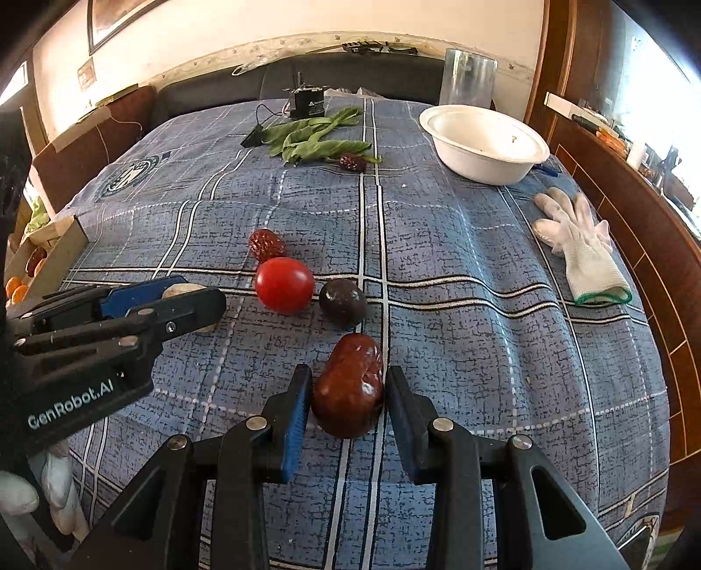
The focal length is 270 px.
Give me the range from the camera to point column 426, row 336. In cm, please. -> Roughly 14.2 centimetres.
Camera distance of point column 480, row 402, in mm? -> Around 118 millimetres.
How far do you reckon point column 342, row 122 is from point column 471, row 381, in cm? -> The distance is about 37.4 centimetres.
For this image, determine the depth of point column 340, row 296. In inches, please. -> The depth is 5.3 inches.
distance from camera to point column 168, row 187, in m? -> That's 0.251 metres.
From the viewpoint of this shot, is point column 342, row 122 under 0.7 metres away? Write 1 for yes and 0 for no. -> 1
